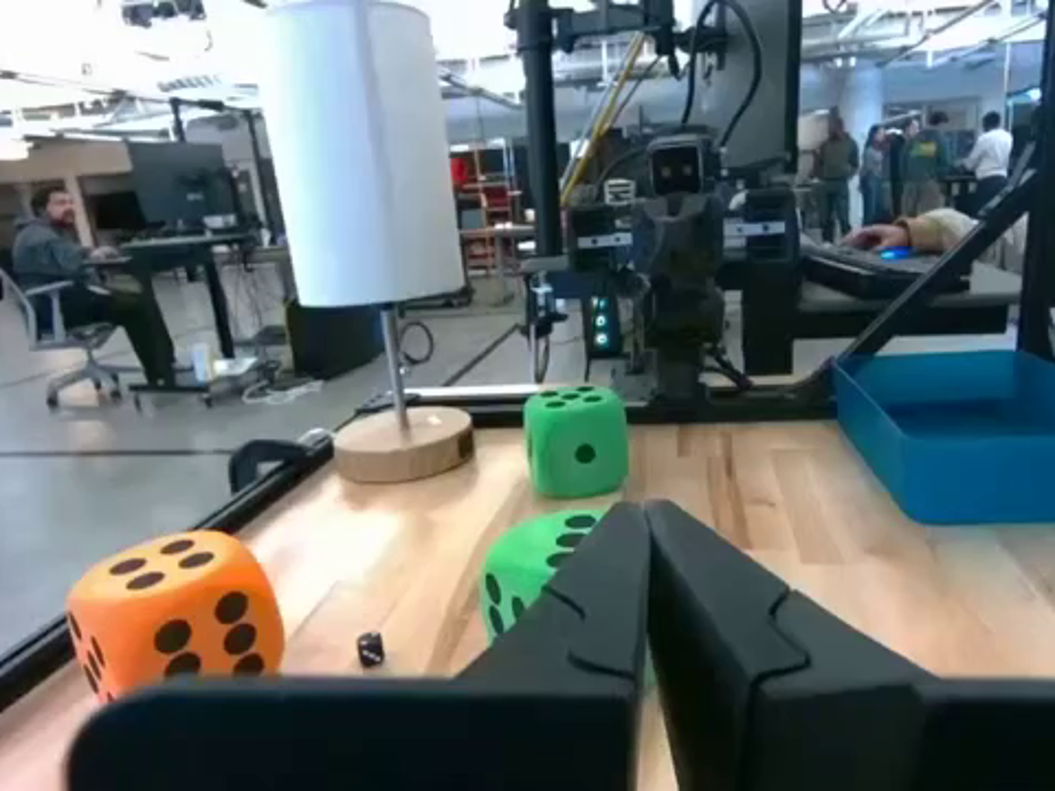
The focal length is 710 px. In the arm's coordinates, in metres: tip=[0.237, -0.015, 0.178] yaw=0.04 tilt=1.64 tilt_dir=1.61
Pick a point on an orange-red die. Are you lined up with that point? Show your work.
Orange-red die: at (170, 605)
Where the gripper would land if lowered straight down: below the picture
Gap right in the picture ≈ -0.220 m
Gap up in the picture ≈ 0.201 m
Picture right, in the arm's axes = (cos(yaw), sin(yaw)) = (cos(0.04), sin(0.04)) = (0.999, 0.040)
Picture up, in the arm's axes = (-sin(yaw), cos(yaw)) = (-0.040, 0.999)
Move = gap right × picture right + gap up × picture up = -0.220 × (0.999, 0.040) + 0.201 × (-0.040, 0.999) = (-0.228, 0.192) m
Target = tip + move = (0.237, -0.015) + (-0.228, 0.192) = (0.009, 0.177) m
Length of the move = √((-0.228)² + 0.192²) = 0.298 m
Lined up (within 0.02 m)? 0.298 ≥ 0.02, so no
